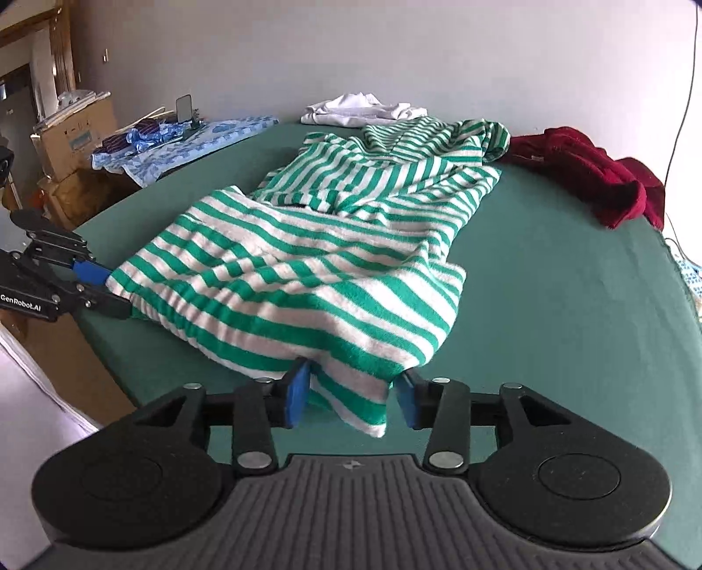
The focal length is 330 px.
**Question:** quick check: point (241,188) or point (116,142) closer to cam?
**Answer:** In this photo, of point (241,188) and point (116,142), the one closer to the camera is point (241,188).

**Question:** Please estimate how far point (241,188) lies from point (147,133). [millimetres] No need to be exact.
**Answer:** The distance from point (241,188) to point (147,133) is 732 mm.

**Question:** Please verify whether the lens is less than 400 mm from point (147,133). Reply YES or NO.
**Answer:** NO

